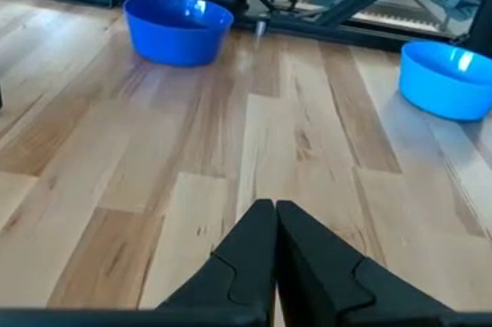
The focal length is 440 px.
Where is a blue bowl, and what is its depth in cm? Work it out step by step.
Location: (173, 45)
Opposite edges: (128, 23), (224, 37)
Apparent size = sqrt((224 - 128)^2 + (37 - 23)^2) = 97 px
Actual size: about 10.0 cm
Distance from the camera = focal length * actual size / apparent size = 440 * 10.0 / 97 = 45.4 cm
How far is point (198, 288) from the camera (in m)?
0.062
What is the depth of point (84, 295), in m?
0.217
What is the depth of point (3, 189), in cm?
27.2
